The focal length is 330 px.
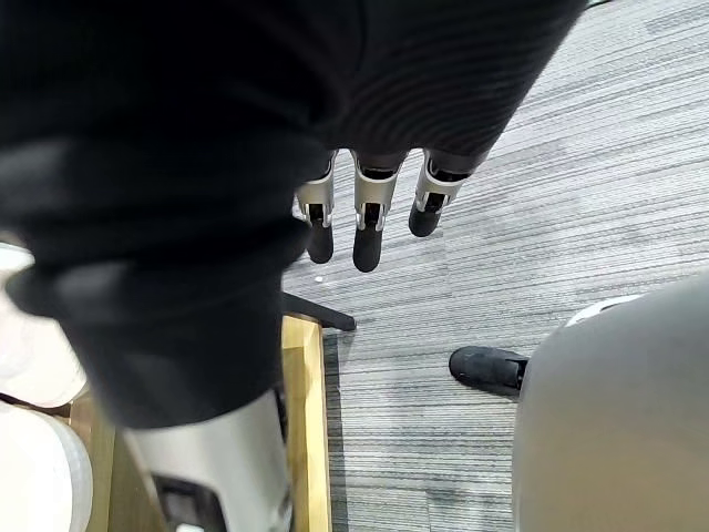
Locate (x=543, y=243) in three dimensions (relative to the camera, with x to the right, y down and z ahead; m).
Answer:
(0.314, -0.059, 0.529)

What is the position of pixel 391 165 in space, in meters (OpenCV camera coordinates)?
(0.016, -0.040, 0.118)

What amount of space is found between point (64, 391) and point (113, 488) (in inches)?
2.73

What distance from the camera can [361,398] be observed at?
0.594 meters

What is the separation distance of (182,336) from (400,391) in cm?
56.3

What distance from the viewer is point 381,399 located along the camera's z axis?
0.578m

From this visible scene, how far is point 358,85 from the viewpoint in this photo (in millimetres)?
60

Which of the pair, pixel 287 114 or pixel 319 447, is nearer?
pixel 287 114

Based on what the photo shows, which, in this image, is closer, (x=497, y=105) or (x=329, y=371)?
(x=497, y=105)

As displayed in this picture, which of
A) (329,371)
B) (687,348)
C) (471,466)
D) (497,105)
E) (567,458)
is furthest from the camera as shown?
(329,371)

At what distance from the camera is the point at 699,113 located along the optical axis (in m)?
0.482

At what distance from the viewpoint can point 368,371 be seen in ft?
1.965

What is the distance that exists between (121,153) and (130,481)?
262 millimetres

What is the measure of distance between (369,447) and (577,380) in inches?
19.72

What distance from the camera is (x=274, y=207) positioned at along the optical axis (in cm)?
5.2

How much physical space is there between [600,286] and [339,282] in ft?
1.389

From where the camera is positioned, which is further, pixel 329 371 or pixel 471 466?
pixel 329 371

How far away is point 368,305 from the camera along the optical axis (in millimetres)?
627

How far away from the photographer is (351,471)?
1.880 ft

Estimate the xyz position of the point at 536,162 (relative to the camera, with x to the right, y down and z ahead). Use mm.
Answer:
(323, -199, 561)

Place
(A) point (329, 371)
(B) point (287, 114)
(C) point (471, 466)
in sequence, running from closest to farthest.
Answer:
1. (B) point (287, 114)
2. (C) point (471, 466)
3. (A) point (329, 371)

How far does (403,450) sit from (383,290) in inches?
10.60

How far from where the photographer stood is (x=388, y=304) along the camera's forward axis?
610 mm
